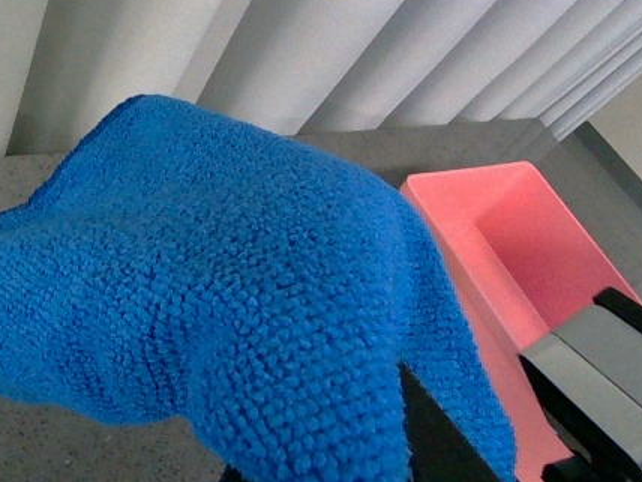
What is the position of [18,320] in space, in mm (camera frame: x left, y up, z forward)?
(53, -14, 102)

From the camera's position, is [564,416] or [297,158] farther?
[564,416]

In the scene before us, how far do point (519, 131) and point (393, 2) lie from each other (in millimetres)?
531

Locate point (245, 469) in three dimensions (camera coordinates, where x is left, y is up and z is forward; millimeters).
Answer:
(8, -25, 65)

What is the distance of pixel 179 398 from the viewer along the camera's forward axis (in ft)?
0.28

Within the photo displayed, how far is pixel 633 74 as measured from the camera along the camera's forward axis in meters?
0.96

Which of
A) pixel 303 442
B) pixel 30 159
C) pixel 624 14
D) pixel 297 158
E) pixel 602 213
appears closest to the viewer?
pixel 303 442

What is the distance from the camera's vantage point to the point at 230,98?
595mm

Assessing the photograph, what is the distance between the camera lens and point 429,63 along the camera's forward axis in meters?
0.68

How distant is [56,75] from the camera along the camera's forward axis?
1.491 ft

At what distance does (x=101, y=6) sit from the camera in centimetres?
41.9

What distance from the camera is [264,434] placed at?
0.07m

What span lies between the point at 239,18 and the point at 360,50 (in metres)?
0.14

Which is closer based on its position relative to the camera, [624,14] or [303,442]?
[303,442]

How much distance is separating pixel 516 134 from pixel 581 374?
87.4 centimetres

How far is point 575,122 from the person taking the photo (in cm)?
102.2

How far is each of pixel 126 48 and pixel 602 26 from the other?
2.147 feet

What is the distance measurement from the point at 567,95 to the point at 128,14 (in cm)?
76.7

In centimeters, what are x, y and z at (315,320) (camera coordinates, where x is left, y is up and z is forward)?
(0.1, -1.0, 7.3)

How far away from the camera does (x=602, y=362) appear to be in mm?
172

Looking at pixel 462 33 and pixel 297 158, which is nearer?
pixel 297 158

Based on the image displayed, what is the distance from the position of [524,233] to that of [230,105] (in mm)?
359

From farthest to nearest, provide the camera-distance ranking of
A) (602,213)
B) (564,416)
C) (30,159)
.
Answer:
(602,213)
(30,159)
(564,416)
